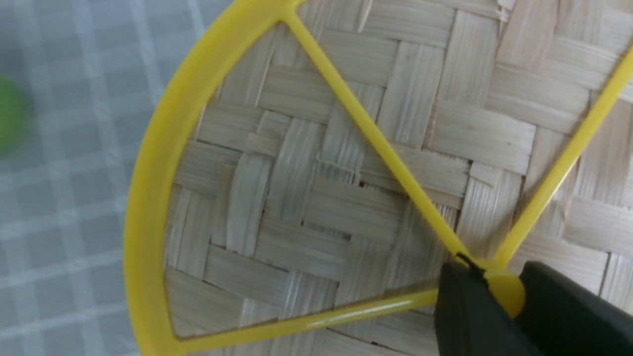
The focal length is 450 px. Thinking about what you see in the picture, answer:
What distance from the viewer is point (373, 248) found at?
13.1cm

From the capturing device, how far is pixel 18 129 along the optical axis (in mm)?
353

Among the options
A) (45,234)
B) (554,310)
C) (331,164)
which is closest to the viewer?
(554,310)

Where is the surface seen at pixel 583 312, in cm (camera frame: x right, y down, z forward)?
(5.4, 2.6, 9.1)

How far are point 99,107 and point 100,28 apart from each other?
0.072 meters

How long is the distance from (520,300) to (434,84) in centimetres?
6.6

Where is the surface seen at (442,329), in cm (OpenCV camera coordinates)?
(3.1, 3.6, 11.1)

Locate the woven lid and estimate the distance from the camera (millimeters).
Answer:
(317,197), 134 millimeters

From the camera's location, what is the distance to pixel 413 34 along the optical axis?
13.8 cm

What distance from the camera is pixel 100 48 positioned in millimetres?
399

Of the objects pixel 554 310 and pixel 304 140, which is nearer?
pixel 554 310

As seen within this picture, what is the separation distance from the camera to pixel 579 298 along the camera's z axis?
0.317 ft

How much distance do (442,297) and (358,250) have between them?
2.8 centimetres

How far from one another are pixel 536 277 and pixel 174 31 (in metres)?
0.379

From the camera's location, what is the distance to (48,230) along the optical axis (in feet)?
1.245

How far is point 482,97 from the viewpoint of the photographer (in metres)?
0.133

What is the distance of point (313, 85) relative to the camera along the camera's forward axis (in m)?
0.139
